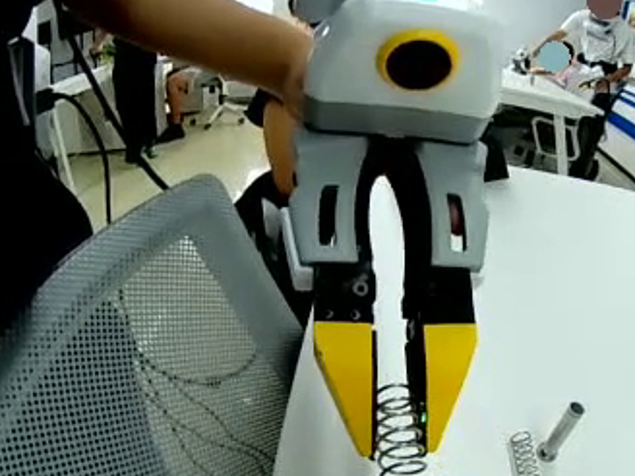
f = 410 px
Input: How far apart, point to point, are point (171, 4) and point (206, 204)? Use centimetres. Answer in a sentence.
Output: The segment joining point (171, 4) and point (206, 204) has a length of 15.2 cm.
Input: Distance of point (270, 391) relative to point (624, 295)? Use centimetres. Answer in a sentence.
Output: The 3D distance between point (624, 295) and point (270, 391) comes to 41.9 cm.
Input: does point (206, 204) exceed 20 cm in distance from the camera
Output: Yes
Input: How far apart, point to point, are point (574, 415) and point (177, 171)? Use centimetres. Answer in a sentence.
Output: Point (574, 415) and point (177, 171) sit about 285.8 cm from each other.
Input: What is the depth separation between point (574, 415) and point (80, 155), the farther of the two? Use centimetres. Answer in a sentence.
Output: Compared with point (574, 415), point (80, 155) is farther from the lens by 327.8 cm.
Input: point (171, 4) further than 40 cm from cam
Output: No
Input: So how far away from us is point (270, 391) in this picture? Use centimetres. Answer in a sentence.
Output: Point (270, 391) sits 30.9 cm from the camera.
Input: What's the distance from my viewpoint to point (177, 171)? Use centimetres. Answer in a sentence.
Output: The z-distance from the camera to point (177, 171) is 274.7 cm.
